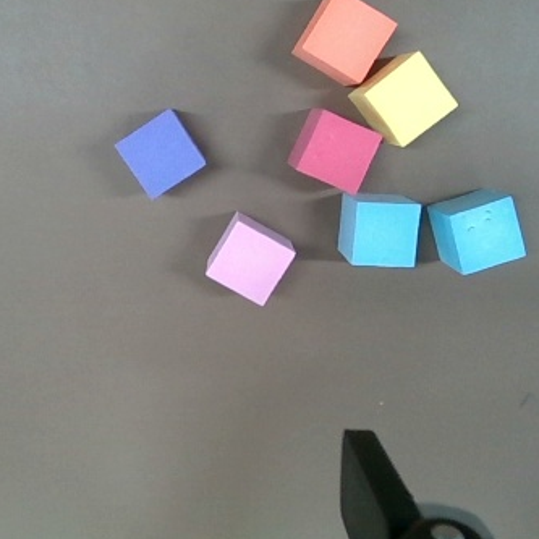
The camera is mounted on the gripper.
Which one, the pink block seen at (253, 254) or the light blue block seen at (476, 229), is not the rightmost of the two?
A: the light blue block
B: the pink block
B
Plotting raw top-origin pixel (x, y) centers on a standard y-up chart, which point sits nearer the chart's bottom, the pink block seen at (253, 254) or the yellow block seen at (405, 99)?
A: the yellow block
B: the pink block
A
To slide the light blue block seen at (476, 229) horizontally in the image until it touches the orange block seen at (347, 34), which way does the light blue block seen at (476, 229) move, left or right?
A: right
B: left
B
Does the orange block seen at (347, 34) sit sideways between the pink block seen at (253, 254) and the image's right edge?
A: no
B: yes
B
